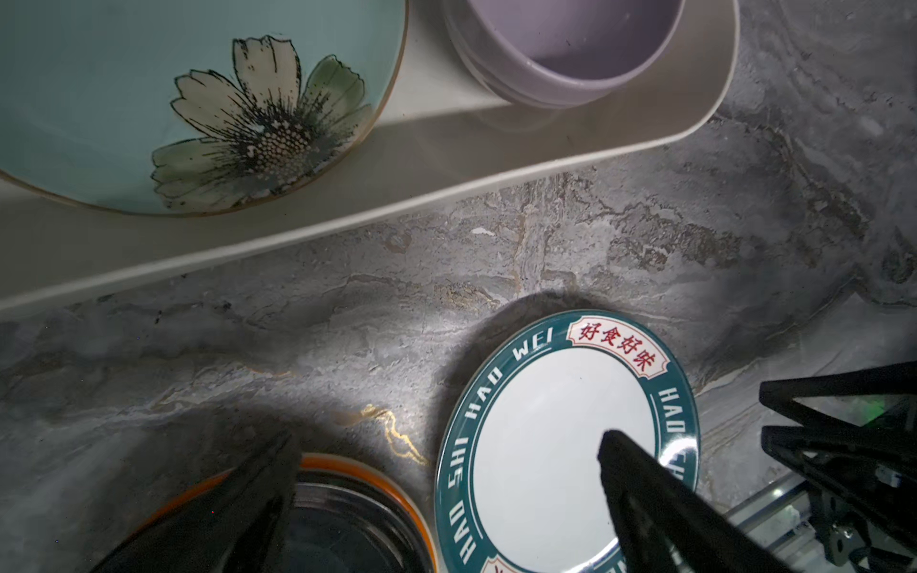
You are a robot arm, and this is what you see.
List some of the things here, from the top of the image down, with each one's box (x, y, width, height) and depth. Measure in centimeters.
light blue flower plate: [0, 0, 407, 215], 14.5 cm
white plate with green rim: [435, 310, 265, 263], 19.8 cm

